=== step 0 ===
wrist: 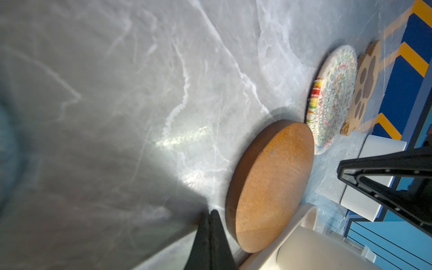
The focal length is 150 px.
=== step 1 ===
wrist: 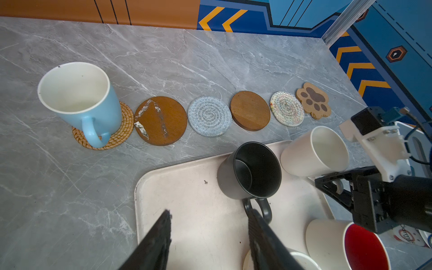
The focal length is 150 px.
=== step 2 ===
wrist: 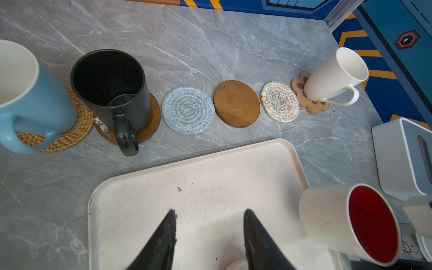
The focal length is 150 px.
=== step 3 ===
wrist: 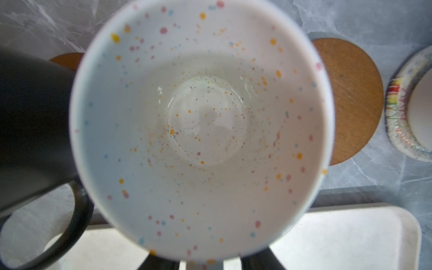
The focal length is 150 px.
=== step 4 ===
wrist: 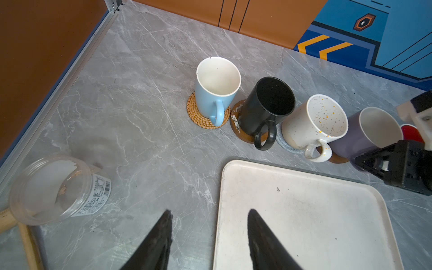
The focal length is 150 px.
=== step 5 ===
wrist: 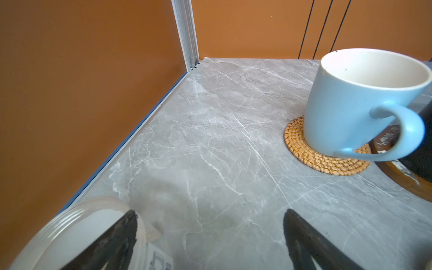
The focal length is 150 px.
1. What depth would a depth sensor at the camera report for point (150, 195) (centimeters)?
20.6 cm
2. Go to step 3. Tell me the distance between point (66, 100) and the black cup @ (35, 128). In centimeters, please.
2.3 cm
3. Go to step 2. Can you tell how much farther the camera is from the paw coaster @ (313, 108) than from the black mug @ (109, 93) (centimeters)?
13.8 cm
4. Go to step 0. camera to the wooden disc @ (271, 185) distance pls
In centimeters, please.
11.6 cm
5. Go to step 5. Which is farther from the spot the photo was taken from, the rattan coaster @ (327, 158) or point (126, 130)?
Point (126, 130)
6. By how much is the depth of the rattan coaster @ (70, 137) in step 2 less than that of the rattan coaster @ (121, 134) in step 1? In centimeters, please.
5.7 cm
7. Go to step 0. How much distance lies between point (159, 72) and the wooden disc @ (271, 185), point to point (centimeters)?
10.6 cm
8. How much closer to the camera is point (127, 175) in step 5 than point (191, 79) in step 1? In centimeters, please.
16.8 cm
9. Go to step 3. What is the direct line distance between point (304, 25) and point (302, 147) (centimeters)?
13.8 cm
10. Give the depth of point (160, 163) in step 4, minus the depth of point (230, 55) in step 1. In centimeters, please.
-16.6 cm
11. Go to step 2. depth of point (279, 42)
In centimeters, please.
46.1 cm
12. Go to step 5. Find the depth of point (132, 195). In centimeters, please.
20.8 cm
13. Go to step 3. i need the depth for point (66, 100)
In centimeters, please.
8.2 cm
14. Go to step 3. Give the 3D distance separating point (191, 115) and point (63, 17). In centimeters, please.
14.8 cm
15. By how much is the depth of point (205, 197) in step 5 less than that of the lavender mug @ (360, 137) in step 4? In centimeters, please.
9.8 cm
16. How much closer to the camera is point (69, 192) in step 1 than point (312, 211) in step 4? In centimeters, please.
6.8 cm
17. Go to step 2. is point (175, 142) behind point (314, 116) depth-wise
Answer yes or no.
No
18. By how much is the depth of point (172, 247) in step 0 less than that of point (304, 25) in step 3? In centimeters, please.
5.5 cm
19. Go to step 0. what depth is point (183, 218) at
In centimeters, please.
8.6 cm
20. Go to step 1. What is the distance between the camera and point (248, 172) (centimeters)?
32.3 cm
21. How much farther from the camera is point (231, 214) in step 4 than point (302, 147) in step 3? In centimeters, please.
22.9 cm
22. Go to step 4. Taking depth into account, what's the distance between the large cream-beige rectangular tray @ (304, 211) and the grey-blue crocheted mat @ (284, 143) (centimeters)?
13.9 cm
